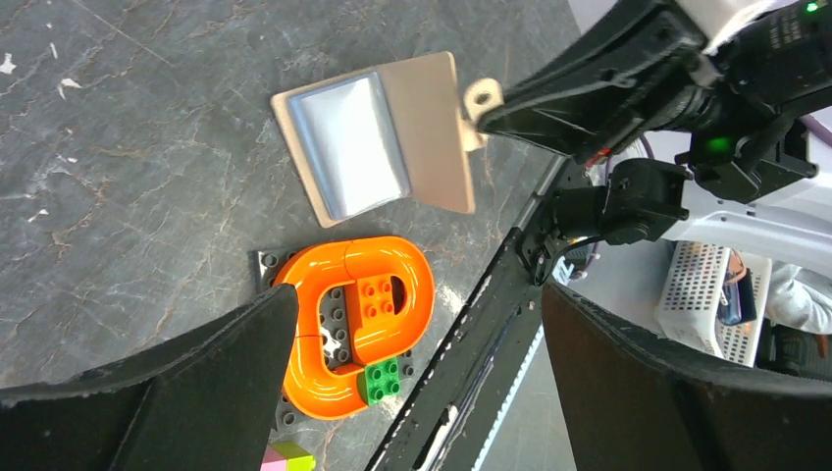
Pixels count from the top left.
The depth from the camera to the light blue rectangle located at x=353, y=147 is 32.5 cm.
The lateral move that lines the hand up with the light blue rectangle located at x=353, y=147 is 5.0 cm to the left.
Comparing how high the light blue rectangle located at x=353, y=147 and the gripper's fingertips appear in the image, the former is higher.
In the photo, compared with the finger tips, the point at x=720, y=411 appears lower.
